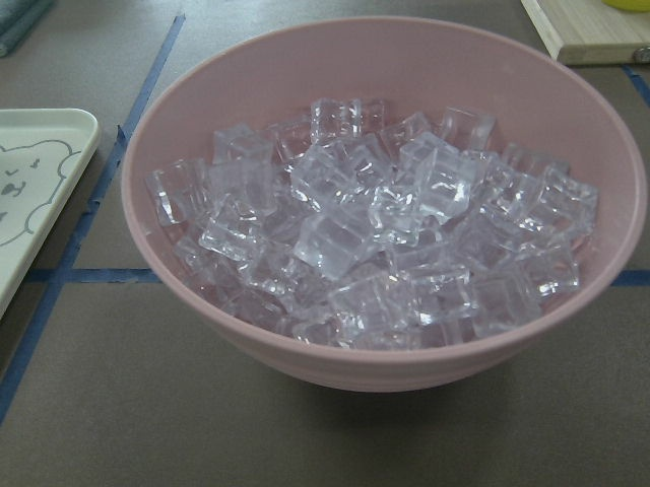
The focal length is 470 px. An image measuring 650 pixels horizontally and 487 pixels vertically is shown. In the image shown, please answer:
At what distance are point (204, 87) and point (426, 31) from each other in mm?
117

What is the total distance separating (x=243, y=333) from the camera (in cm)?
13.5

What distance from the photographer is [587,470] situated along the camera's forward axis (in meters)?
0.197

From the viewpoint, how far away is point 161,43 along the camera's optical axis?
0.444m

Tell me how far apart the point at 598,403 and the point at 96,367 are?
0.788 feet

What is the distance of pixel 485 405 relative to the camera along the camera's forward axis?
0.216m

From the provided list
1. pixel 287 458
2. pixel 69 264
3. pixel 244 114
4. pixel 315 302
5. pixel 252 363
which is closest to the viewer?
pixel 315 302

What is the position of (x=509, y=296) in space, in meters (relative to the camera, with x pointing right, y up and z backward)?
(0.069, -0.019, -0.179)

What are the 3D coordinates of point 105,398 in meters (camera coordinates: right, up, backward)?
(-0.106, -0.073, -0.226)

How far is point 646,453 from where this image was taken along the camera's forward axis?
0.200 meters

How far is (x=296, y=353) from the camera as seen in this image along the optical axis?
0.133 meters

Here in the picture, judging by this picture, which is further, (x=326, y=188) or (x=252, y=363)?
(x=252, y=363)

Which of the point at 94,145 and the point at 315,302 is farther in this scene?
the point at 94,145

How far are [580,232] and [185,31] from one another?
16.23 inches

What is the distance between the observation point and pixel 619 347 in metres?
0.231

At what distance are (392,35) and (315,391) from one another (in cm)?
18.8

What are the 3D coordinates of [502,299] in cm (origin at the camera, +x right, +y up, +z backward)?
(6.7, -2.0, -17.9)

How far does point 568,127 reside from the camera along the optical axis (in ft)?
0.705

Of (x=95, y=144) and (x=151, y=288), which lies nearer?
(x=151, y=288)

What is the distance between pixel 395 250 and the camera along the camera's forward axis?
192 millimetres

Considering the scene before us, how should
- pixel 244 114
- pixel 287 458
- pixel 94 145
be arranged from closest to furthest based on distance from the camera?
pixel 287 458, pixel 244 114, pixel 94 145

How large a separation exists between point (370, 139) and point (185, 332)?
141mm

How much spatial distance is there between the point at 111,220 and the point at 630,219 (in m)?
0.278
